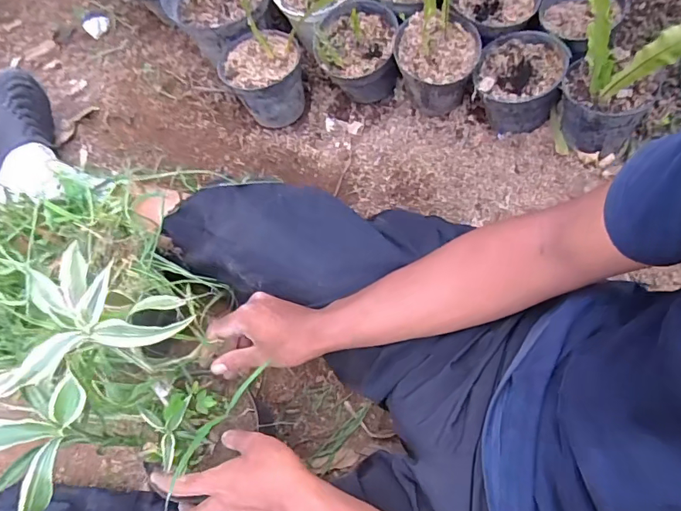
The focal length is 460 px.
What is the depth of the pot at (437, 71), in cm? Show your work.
Edges: (422, 12), (422, 113)
Real span ≈ 15.8 cm
Apparent span = 113 − 12 = 101 px
Depth = focal length × real span ÷ apparent span = 460 × 15.8 ÷ 101 = 72.0 cm
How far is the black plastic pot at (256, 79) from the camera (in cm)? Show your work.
Edges: (264, 29), (264, 127)
Real span ≈ 16.2 cm
Apparent span = 127 − 29 = 98 px
Depth = focal length × real span ÷ apparent span = 460 × 16.2 ÷ 98 = 76.0 cm
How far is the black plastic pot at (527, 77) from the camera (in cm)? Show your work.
Edges: (522, 31), (522, 134)
Real span ≈ 15.8 cm
Apparent span = 134 − 31 = 103 px
Depth = focal length × real span ÷ apparent span = 460 × 15.8 ÷ 103 = 70.6 cm
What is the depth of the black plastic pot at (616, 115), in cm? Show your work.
Edges: (561, 91), (650, 110)
Real span ≈ 13.1 cm
Apparent span = √((650 − 561)² + (110 − 91)²) = 91 px
Depth = focal length × real span ÷ apparent span = 460 × 13.1 ÷ 91 = 66.2 cm
